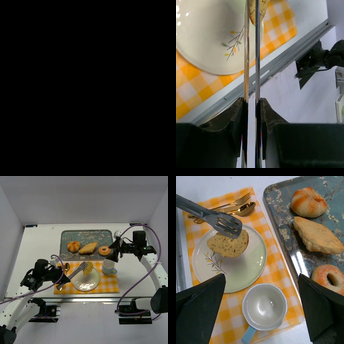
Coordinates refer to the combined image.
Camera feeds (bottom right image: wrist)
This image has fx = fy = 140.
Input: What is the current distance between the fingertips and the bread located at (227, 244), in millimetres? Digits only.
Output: 171
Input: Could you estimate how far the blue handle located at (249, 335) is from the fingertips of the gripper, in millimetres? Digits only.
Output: 152
